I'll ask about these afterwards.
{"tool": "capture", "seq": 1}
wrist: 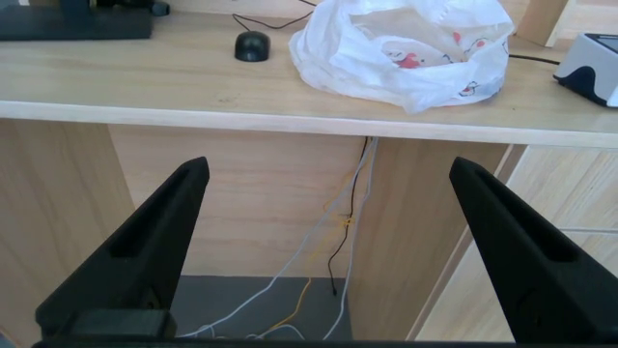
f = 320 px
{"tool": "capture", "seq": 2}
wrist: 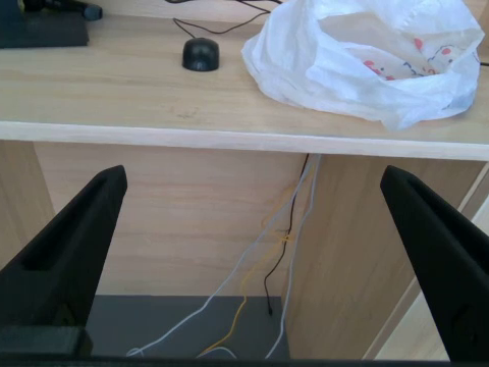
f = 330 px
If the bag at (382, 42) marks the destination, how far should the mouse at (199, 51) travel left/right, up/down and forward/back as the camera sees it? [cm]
26.3 right; 3.5 up; 4.6 forward
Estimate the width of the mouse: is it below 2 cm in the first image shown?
Nope
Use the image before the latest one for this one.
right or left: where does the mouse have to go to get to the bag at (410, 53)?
right
